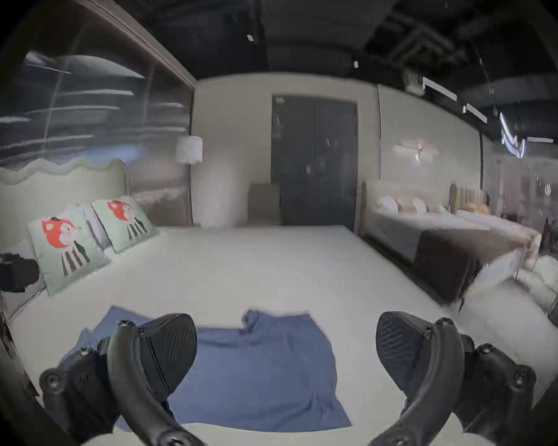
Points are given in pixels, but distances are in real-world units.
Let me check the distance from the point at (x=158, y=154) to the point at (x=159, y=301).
2.16m

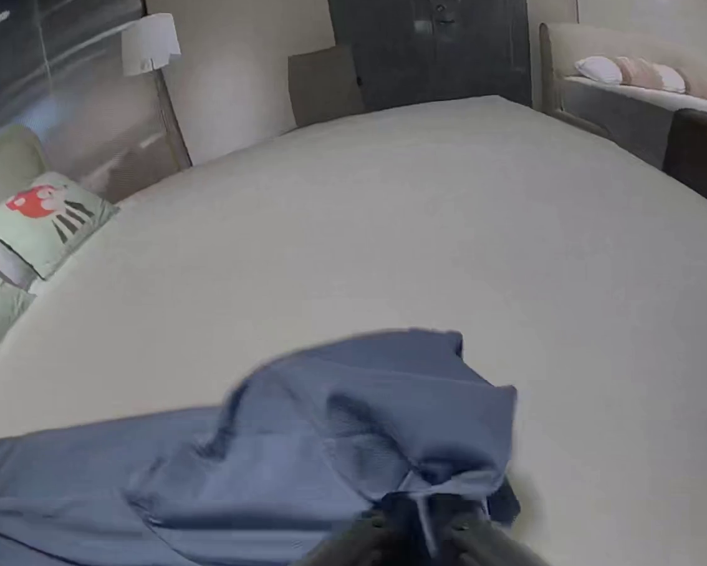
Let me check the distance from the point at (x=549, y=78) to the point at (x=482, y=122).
2.21m

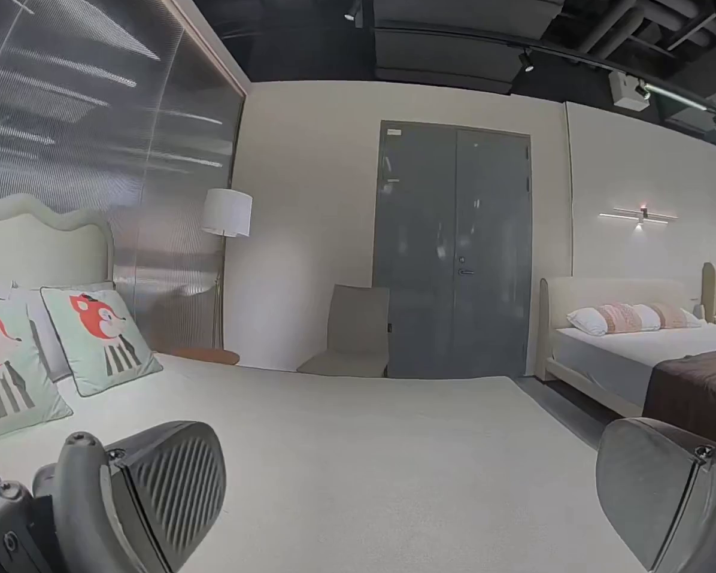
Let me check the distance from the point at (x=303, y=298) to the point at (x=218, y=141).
1.58m

